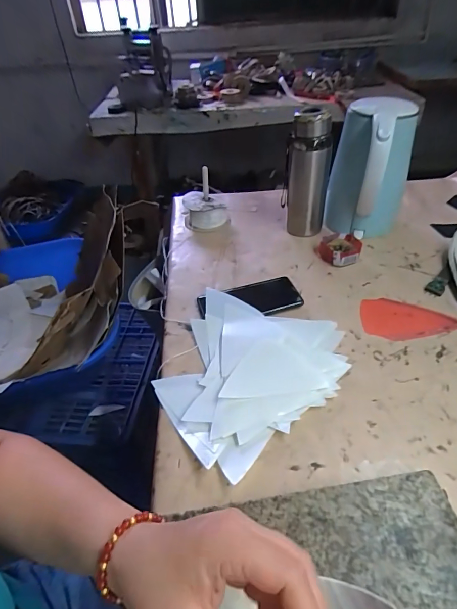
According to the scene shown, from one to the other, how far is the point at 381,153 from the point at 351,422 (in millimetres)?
430

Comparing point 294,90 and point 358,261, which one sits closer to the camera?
point 358,261

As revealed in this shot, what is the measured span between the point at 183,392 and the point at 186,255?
1.078 feet

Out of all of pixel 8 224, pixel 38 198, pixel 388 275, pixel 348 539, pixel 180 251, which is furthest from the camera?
pixel 38 198

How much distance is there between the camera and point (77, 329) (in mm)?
902

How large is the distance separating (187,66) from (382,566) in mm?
2829

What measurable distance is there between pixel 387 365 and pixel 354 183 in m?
0.373

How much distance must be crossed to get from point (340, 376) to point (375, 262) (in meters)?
0.288

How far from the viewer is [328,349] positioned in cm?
50.6

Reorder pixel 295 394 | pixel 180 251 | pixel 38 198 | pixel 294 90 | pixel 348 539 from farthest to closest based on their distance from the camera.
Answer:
pixel 38 198
pixel 294 90
pixel 180 251
pixel 295 394
pixel 348 539

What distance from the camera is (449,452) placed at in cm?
40.5

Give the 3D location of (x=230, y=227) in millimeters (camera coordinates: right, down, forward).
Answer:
(4, -170, 804)

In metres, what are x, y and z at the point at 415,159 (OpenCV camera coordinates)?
(1.172, -0.910, 2.279)

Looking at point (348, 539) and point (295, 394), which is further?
point (295, 394)

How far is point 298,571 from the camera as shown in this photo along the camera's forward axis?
0.195 meters

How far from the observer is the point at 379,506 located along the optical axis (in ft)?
1.140

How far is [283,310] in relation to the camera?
584 mm

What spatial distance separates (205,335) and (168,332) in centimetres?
6.2

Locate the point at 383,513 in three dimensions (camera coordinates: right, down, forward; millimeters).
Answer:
(146, 197, 343)

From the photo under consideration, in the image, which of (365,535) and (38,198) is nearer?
(365,535)

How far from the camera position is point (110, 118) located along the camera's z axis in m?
1.836

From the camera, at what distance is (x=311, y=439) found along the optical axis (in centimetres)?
42.3

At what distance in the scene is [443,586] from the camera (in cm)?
29.9
